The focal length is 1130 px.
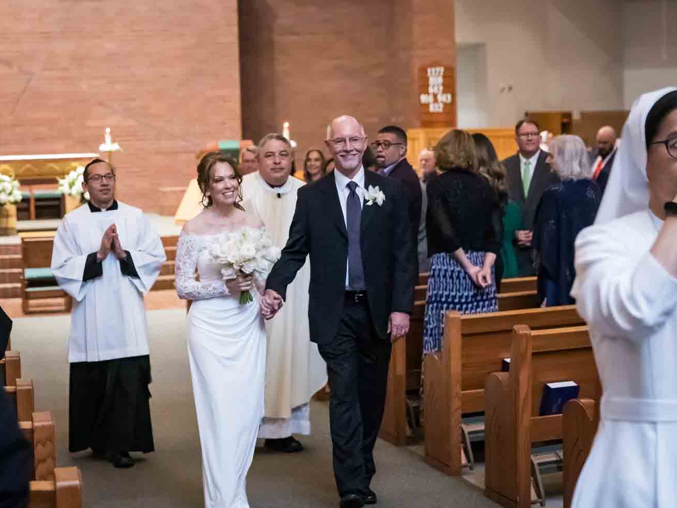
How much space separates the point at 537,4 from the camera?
22.8 m

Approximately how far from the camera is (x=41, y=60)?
60.8 feet

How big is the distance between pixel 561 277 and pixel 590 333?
4.28 m

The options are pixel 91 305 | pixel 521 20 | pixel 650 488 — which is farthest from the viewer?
pixel 521 20

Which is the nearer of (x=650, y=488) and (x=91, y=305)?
(x=650, y=488)

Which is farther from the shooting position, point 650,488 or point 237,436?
point 237,436

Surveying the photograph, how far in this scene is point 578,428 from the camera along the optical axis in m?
4.76

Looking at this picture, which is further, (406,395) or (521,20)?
(521,20)

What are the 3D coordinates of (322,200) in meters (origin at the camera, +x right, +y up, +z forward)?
(-0.08, 0.27, 5.56)

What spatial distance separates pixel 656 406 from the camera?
91.0 inches

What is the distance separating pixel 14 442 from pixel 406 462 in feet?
15.3

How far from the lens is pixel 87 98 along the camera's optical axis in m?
18.8

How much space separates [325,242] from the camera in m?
5.50

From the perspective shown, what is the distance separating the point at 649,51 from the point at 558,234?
18.6 metres

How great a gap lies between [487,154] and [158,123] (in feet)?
42.8

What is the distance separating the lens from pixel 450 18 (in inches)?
739

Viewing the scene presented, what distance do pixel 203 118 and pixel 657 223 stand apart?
669 inches

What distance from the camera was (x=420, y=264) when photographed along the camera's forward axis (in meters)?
8.52

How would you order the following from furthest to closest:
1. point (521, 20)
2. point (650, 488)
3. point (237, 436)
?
point (521, 20), point (237, 436), point (650, 488)

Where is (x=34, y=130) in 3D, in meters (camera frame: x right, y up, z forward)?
(-5.03, 2.04, 18.56)

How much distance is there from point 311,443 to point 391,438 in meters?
0.51

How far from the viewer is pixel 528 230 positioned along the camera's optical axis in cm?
861

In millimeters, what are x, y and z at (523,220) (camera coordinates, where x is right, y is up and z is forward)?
(1453, 264, 8854)
